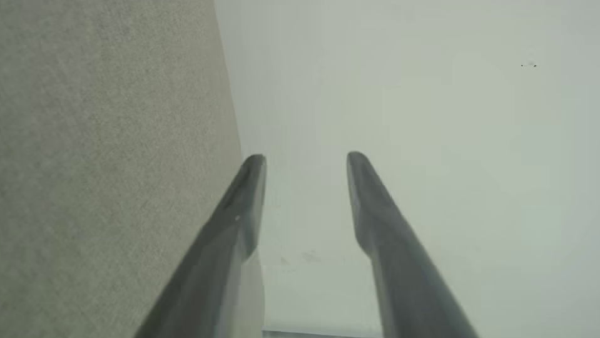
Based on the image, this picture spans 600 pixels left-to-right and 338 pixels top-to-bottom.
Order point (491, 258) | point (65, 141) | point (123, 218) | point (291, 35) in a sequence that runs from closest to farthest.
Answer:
point (65, 141) < point (123, 218) < point (291, 35) < point (491, 258)

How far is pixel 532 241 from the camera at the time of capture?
83.1 cm

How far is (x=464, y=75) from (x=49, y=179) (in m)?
0.621

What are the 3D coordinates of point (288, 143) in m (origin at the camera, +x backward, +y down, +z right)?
(-0.687, -0.059, -0.026)

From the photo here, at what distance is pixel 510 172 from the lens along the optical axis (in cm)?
68.6

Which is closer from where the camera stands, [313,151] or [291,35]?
[291,35]

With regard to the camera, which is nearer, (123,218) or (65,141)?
(65,141)

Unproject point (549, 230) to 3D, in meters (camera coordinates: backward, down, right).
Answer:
(-0.796, 0.169, 0.678)

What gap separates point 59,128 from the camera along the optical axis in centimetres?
14.5

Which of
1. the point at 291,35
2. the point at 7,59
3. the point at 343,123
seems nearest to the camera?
the point at 7,59

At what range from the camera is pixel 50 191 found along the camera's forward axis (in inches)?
5.65

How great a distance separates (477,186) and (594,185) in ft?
0.947

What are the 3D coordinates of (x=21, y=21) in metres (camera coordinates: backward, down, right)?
(-0.122, -0.060, -0.114)

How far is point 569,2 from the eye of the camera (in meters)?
0.453

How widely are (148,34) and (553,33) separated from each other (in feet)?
2.100

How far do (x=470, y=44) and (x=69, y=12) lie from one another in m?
0.580

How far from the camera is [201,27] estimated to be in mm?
285

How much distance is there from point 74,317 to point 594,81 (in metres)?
0.815

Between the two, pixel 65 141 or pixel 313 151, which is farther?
pixel 313 151

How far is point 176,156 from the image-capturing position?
0.811ft

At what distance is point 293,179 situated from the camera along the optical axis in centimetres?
75.7

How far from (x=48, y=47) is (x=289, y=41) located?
17.81 inches

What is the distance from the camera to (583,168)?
661 mm
